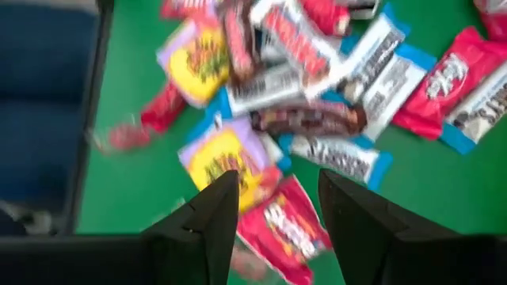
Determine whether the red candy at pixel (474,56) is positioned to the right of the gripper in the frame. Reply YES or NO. YES
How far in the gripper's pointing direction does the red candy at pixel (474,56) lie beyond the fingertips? 11.1cm
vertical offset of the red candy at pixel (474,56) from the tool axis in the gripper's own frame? up 4.9cm
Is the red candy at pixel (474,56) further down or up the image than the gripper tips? up
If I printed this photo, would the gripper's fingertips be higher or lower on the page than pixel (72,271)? higher
